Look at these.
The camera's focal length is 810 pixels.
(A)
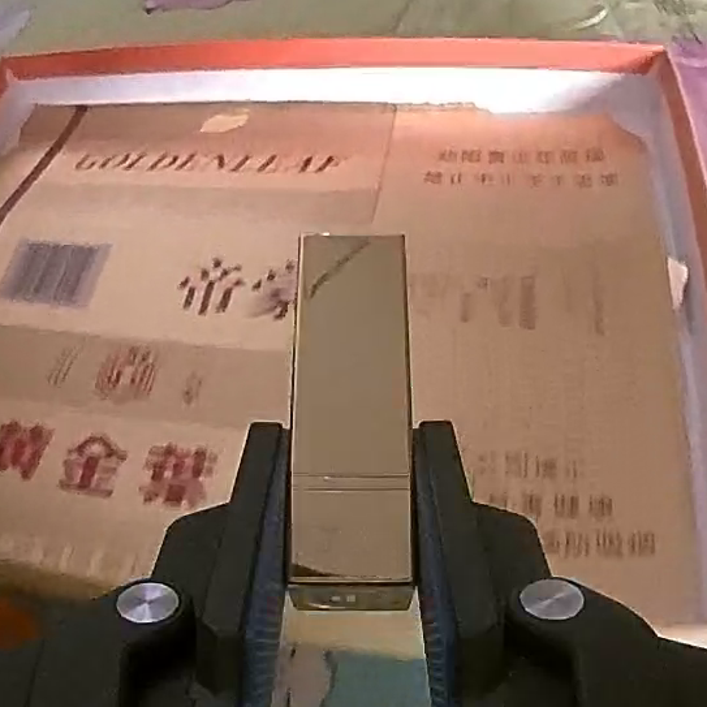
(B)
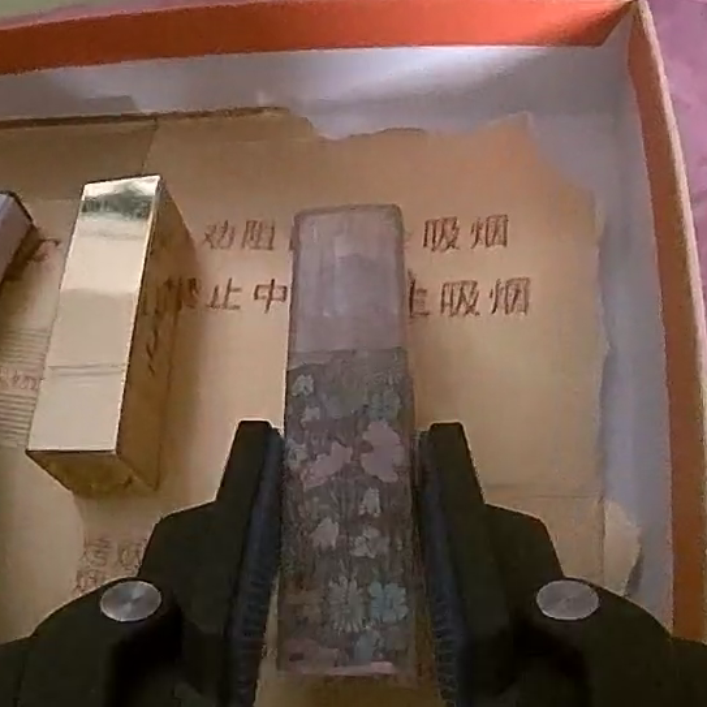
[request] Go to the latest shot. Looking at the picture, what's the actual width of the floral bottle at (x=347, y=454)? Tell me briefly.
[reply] Somewhere near 0.020 meters.
